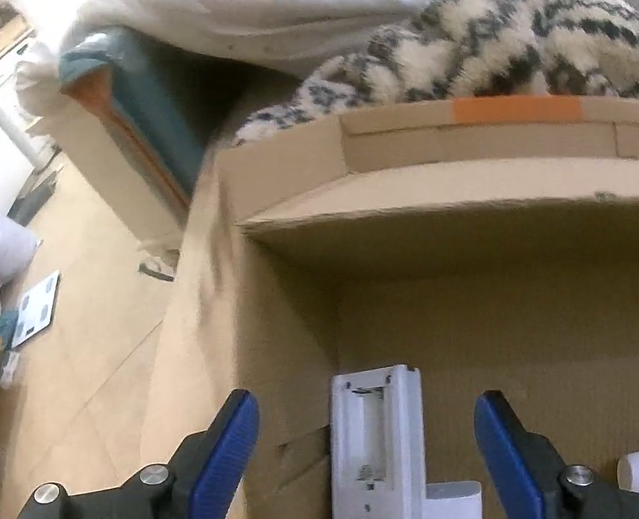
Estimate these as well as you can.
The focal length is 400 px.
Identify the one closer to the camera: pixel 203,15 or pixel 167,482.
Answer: Pixel 167,482.
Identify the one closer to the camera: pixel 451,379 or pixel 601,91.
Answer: Pixel 451,379.
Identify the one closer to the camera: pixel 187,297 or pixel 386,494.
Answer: Pixel 386,494.
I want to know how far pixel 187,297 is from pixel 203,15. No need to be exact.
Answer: 266 millimetres.
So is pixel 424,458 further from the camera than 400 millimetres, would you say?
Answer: No.
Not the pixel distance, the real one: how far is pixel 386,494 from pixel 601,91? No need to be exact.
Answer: 323 millimetres.
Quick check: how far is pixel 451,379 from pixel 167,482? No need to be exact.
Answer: 163 millimetres.
